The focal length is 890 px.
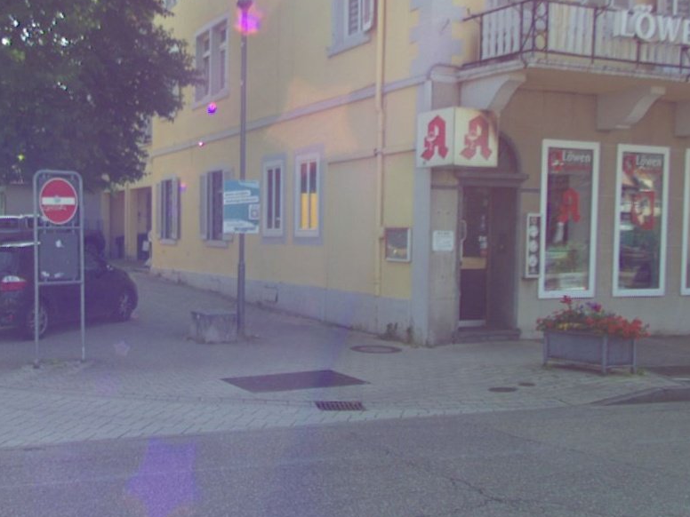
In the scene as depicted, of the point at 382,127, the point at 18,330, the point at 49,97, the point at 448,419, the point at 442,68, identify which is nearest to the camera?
the point at 448,419

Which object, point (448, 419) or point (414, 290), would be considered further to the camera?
point (414, 290)

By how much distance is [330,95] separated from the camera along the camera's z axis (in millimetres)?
16600

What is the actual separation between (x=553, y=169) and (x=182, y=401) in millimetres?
8121

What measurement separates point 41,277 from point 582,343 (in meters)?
7.87

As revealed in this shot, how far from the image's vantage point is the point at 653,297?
16.8m

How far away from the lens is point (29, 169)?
53.1 feet

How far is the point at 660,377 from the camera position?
44.3 ft

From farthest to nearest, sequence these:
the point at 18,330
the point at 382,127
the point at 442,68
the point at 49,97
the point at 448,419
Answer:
the point at 49,97, the point at 382,127, the point at 442,68, the point at 18,330, the point at 448,419

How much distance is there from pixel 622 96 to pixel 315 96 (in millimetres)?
5142

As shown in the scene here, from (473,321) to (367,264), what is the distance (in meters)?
2.25

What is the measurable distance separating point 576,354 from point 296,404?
391cm

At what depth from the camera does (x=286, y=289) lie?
18218 millimetres

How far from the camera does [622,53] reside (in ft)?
46.5

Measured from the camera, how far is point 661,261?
16890mm

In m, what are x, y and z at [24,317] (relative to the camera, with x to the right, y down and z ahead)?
(-4.89, 0.89, 13.01)

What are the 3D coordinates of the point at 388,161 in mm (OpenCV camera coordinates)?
(633, -1533, 14916)

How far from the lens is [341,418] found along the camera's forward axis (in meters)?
9.49

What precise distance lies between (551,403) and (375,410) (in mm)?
2020

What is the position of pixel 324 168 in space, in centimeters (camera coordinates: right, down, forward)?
(-42, -162, 1671)

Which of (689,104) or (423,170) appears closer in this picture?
(423,170)

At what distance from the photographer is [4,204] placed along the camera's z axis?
115ft
